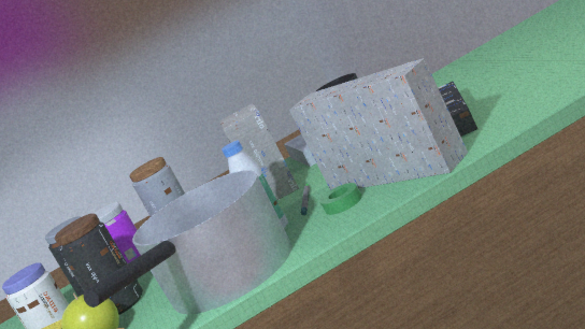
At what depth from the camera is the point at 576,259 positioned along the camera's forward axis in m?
2.51

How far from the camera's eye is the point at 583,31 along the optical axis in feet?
4.55

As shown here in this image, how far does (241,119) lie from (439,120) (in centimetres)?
35.8

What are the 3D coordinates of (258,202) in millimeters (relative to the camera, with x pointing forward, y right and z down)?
(1038, -46, 52)

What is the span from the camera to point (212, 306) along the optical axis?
101.8 cm

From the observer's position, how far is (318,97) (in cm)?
116.4

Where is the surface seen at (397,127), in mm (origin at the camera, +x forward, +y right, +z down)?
(1083, 146, -52)

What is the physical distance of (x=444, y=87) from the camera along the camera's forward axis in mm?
1336

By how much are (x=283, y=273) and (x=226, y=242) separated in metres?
0.09

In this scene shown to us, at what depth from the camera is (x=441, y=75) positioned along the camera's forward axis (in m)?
1.57

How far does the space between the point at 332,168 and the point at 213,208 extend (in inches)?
7.70

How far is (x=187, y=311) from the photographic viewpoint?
104.0 cm

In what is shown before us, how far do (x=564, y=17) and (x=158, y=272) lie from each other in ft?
3.18

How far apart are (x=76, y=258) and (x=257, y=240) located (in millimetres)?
305

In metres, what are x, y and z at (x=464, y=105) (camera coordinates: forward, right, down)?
(1.191, 0.261, -0.090)

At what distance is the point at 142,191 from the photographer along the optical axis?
1392mm

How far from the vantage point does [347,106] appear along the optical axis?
1.11 metres
